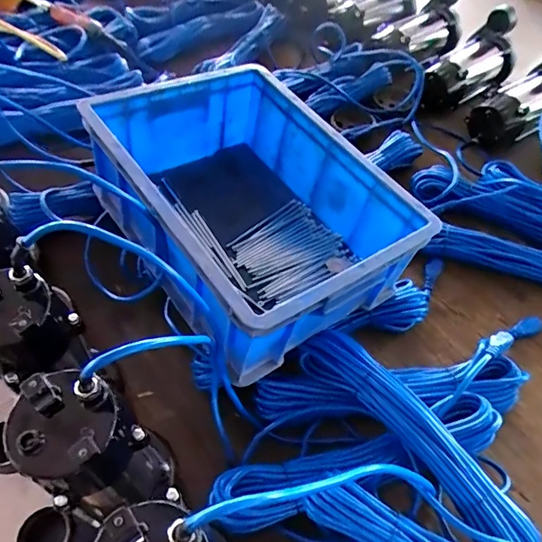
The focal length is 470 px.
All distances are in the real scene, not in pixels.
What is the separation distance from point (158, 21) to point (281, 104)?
61.0cm

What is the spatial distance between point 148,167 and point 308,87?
0.423 m

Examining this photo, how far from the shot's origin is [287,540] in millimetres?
526

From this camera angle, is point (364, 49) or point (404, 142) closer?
point (404, 142)

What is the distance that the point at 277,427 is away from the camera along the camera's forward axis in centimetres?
58.1

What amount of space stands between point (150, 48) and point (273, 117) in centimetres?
55.2

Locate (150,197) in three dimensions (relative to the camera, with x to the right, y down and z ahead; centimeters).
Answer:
(-13.4, -8.2, 52.4)

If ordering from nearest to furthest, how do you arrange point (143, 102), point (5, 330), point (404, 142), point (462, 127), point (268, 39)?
point (5, 330) < point (143, 102) < point (404, 142) < point (462, 127) < point (268, 39)

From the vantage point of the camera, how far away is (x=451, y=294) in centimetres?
78.1

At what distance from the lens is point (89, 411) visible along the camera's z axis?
381 millimetres

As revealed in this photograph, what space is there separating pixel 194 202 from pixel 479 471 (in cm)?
53.1

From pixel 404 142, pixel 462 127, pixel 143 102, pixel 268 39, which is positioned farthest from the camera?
pixel 268 39

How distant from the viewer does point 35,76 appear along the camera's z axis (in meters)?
0.769

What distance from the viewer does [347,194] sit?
69.3 cm

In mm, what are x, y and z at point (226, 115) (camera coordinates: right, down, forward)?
(-74, -260, 788)

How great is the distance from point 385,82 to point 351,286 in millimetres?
733

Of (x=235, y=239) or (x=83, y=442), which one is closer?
(x=83, y=442)

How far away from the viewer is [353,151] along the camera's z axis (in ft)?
2.121

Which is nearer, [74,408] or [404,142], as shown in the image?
[74,408]

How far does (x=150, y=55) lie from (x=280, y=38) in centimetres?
33.6

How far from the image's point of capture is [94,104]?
0.610 metres

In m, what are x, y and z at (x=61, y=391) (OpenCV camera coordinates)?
(-0.170, 0.097, 0.382)

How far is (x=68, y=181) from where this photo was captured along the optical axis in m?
0.725
